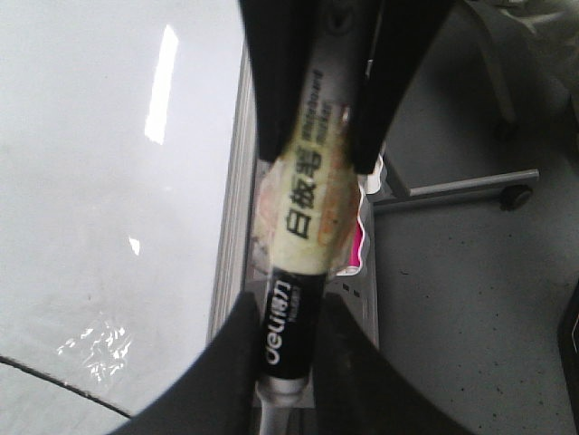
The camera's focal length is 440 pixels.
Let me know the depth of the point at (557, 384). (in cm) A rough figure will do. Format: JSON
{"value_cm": 88}
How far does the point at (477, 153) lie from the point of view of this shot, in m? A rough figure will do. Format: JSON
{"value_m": 1.16}
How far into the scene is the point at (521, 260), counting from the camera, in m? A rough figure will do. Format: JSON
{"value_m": 1.01}
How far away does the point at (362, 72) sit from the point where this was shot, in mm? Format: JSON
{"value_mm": 93}
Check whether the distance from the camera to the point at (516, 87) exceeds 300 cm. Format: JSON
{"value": false}
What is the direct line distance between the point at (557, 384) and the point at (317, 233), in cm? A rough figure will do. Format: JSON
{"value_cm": 100}
